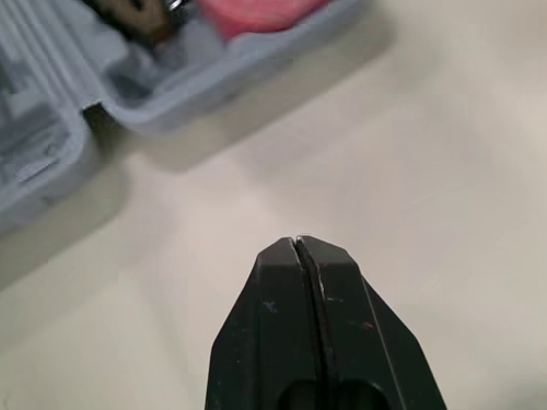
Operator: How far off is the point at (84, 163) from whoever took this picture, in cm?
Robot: about 15.2 centimetres
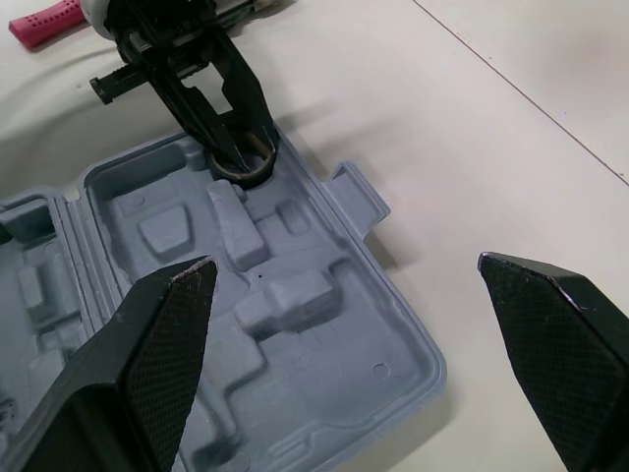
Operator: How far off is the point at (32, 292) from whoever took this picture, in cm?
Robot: about 19.7 centimetres
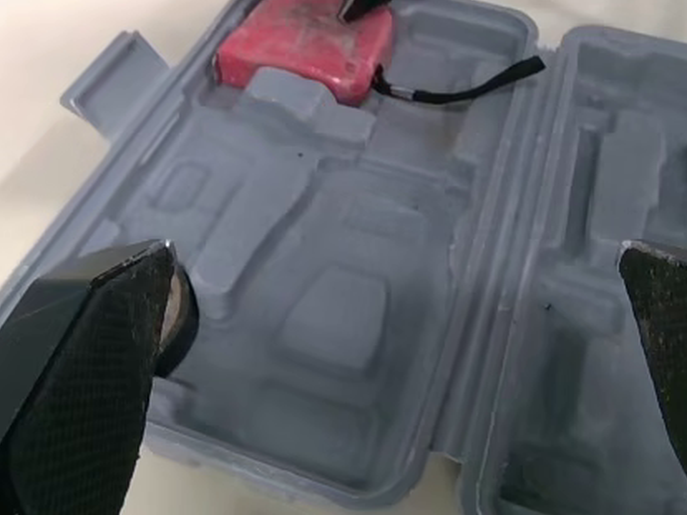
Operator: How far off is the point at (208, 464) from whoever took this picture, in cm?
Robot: about 15.6 centimetres
